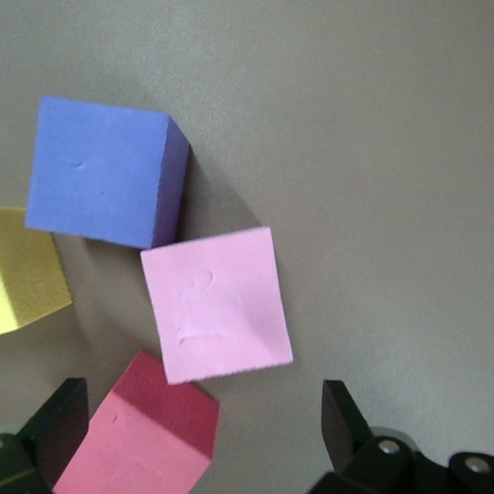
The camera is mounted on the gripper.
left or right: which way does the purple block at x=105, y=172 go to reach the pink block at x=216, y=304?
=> right
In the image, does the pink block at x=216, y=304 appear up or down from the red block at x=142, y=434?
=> up
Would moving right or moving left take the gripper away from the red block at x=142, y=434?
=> right
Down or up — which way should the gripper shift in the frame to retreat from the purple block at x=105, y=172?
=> down
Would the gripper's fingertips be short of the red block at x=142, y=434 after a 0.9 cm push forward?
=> Yes.
